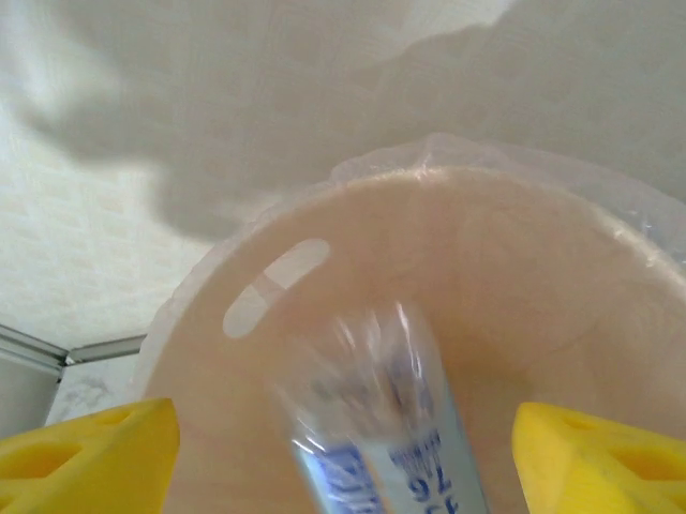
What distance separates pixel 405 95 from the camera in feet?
1.041

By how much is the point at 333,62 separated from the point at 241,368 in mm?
219

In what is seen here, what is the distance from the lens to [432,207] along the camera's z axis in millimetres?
250

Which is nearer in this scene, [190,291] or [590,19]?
[190,291]

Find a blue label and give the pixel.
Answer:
[347, 479]

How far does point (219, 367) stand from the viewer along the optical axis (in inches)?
10.26

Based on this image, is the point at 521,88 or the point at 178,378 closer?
the point at 178,378

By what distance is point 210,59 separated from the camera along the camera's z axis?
11.42 inches

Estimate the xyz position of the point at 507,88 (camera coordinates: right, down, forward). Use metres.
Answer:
(0.123, -0.128, 0.312)

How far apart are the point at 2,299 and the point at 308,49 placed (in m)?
0.598

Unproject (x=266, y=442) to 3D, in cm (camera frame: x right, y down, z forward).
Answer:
(-5.4, 13.0, 29.9)

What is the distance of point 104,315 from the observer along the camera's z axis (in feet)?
2.121

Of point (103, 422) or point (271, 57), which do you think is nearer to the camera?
point (103, 422)

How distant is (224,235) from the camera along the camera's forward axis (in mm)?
466

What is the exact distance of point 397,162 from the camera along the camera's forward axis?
235mm

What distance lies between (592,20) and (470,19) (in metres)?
0.080

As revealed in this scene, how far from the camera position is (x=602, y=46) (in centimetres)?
28.5

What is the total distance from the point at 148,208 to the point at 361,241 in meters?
0.257
